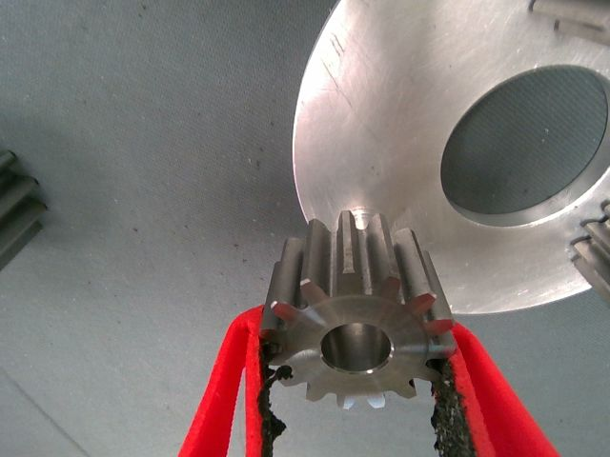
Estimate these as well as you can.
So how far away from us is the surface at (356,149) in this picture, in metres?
The depth is 0.109 metres.
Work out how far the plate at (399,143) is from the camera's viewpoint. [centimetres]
Maybe 10.8 centimetres.
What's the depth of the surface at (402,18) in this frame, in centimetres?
Around 8.9 centimetres.
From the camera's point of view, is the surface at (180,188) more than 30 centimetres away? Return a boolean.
False
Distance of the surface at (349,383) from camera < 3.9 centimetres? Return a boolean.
False
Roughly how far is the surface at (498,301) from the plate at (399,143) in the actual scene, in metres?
Approximately 0.081 metres.
